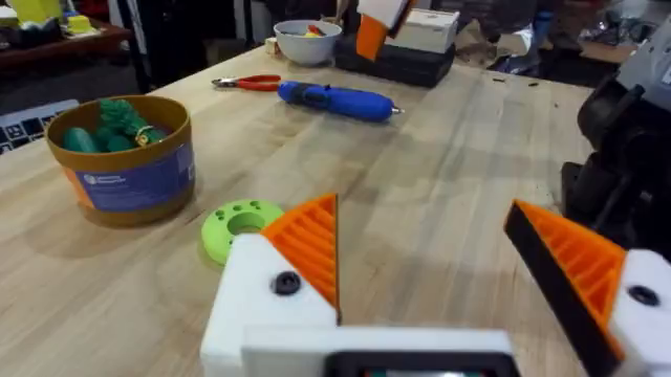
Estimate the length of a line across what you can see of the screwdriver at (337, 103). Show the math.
Actual size ≈ 4.3 cm
Endpoints: (336, 113), (341, 88)
Size in the image = √((341 - 336)² + (113 - 88)²) = 25 px
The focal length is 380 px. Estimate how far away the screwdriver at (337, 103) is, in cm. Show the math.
Distance = focal length × actual size / size in the image = 380 × 4.3 / 25 = 65.4 cm
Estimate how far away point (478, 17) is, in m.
1.34
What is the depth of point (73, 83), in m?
3.05
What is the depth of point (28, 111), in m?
1.29
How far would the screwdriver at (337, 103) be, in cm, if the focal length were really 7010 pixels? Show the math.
Distance = focal length × actual size / size in the image = 7010 × 4.3 / 25 = 1205.7 cm
